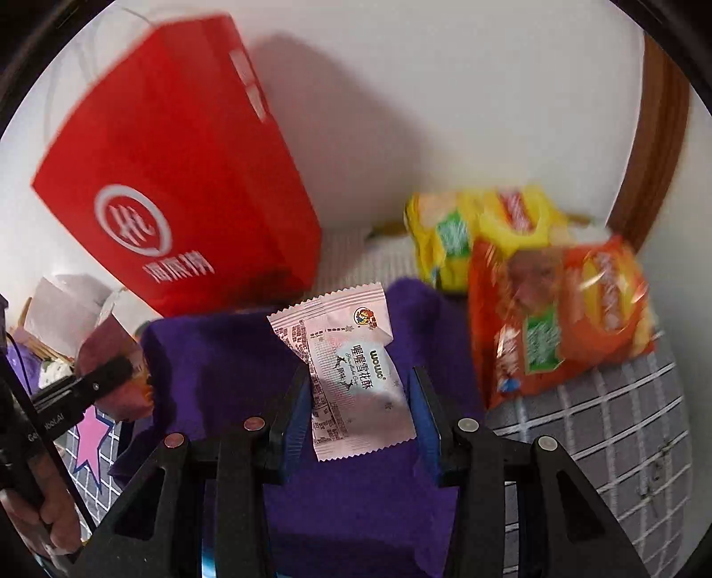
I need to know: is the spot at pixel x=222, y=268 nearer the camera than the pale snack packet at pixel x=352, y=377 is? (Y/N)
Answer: N
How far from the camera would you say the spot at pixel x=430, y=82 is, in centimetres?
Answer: approx. 18.9 cm
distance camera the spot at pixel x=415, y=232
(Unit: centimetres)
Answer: approx. 25.1 cm
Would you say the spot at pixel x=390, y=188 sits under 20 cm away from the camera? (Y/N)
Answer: N
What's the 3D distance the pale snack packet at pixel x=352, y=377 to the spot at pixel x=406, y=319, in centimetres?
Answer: approx. 9.7 cm
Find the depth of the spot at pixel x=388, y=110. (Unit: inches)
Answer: approx. 8.5 in
